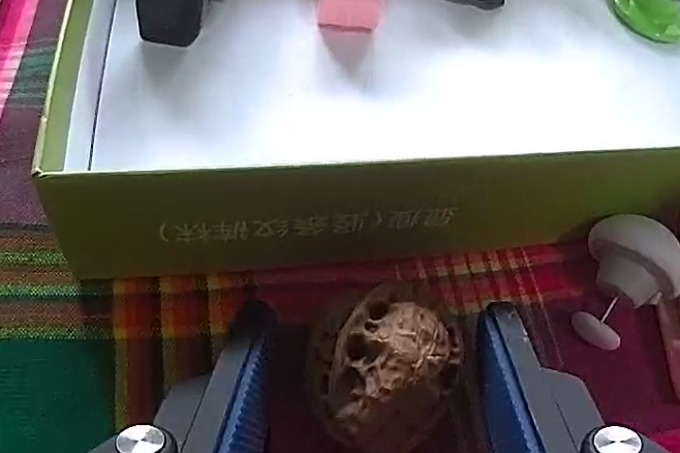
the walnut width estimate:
27 millimetres
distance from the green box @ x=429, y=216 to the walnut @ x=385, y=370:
36 millimetres
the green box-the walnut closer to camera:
The walnut
